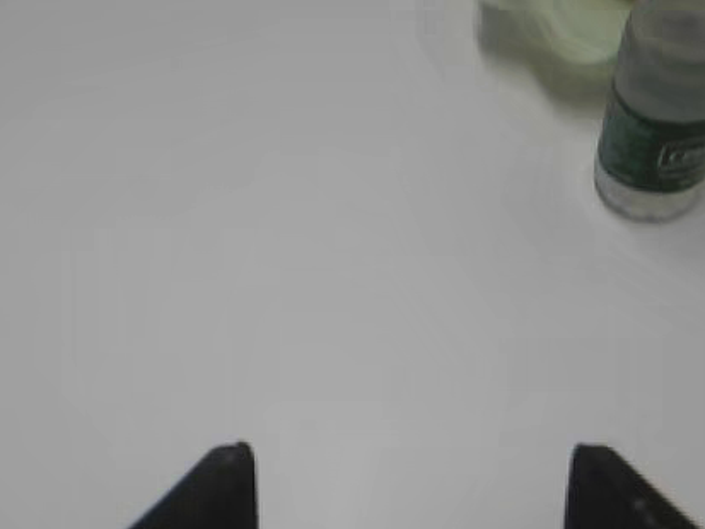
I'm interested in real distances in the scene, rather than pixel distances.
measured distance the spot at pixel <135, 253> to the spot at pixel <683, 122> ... 28 cm
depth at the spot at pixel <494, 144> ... 48 cm
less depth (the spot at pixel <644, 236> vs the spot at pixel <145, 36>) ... The spot at pixel <644, 236>
